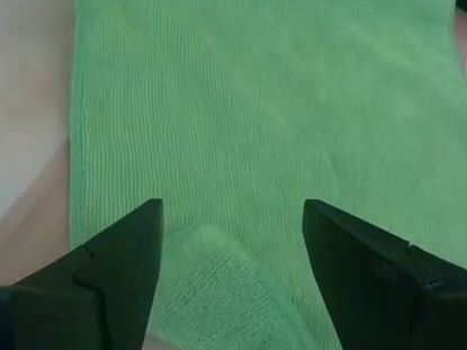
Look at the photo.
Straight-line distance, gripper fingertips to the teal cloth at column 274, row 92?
The fingertips are 5.2in from the teal cloth at column 274, row 92.
